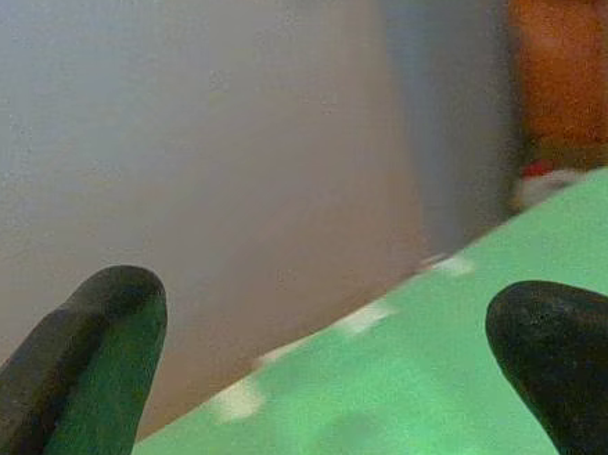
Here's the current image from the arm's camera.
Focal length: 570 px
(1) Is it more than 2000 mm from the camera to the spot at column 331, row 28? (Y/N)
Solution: N
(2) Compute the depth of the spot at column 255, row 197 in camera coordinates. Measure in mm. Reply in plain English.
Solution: It's 862 mm away.
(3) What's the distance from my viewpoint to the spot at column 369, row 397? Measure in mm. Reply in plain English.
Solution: Maybe 426 mm.
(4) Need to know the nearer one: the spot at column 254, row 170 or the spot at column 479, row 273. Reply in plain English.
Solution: The spot at column 479, row 273, by the look of it.
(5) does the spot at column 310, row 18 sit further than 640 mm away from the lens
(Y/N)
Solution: Y
